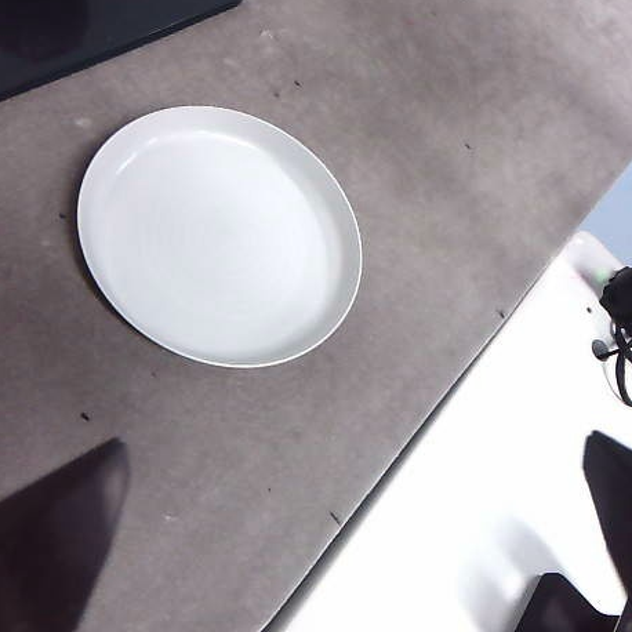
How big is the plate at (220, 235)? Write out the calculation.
Actual span ≈ 18.8 cm
Edges: (116, 133), (324, 341)
Span in the image = sqrt((324 - 116)^2 + (341 - 133)^2) = 294 px
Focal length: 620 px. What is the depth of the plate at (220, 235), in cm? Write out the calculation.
Distance = focal length * actual span / span in the image = 620 * 18.8 / 294 = 39.6 cm
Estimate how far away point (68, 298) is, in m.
0.364
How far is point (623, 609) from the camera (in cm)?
46.6
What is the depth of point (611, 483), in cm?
10.8
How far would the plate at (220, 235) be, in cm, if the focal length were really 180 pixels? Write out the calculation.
Distance = focal length * actual span / span in the image = 180 * 18.8 / 294 = 11.5 cm
